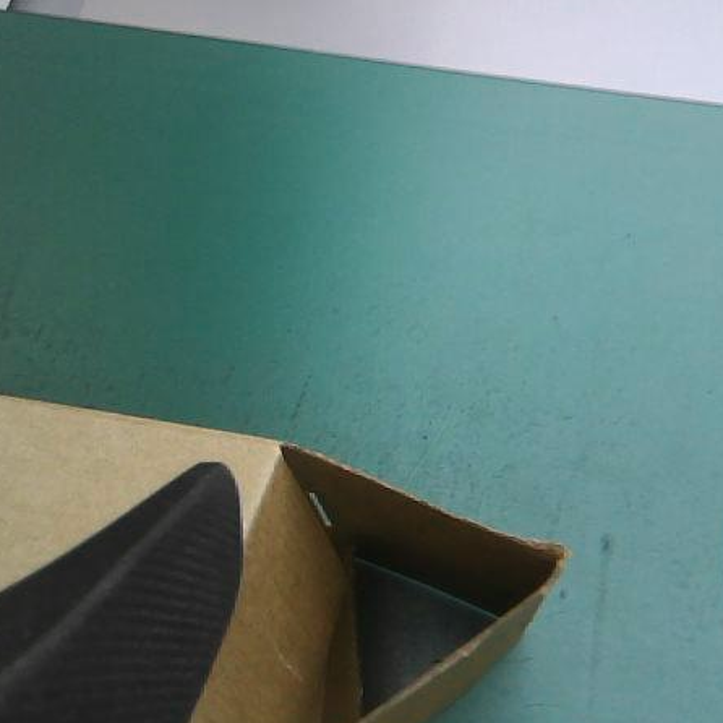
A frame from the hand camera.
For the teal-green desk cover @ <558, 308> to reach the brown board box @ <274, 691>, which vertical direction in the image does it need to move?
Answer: Down.
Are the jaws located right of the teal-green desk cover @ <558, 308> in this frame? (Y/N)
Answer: N.
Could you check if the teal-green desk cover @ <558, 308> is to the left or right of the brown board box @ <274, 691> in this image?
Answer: Right.
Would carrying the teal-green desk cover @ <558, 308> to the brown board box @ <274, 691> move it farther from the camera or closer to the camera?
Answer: Closer.
